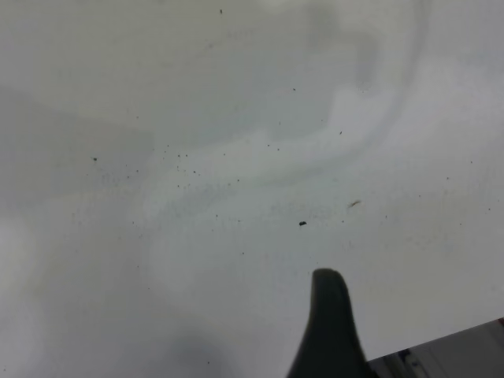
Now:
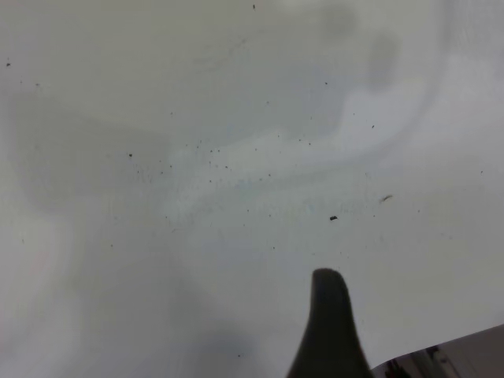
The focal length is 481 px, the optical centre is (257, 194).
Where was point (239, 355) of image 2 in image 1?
[208, 362]
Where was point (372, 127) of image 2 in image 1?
[340, 133]
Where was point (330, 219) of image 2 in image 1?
[299, 224]
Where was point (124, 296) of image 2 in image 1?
[89, 303]
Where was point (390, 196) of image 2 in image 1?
[359, 202]
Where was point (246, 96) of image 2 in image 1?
[214, 101]
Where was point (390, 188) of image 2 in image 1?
[359, 194]
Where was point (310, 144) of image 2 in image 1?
[279, 150]
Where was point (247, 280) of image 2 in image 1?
[216, 286]
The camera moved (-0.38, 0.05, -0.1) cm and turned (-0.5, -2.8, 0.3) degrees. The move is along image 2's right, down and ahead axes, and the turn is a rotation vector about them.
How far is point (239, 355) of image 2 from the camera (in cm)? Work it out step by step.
Match in image 1: (208, 362)
Lens distortion: small
With the camera's turn undone = (208, 362) rotated by (0.5, 2.8, -0.3) degrees = (233, 357)
Shift in x = 233 - 239 = -6 px, too small to triangulate
Depth by eye ~ 29.7 cm
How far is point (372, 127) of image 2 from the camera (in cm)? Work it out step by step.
Match in image 1: (340, 133)
Lens distortion: small
With the camera's turn undone = (340, 133) rotated by (0.5, 2.8, -0.3) degrees = (364, 128)
Shift in x = 364 - 372 = -8 px, too small to triangulate
Depth by eye ~ 22.4 cm
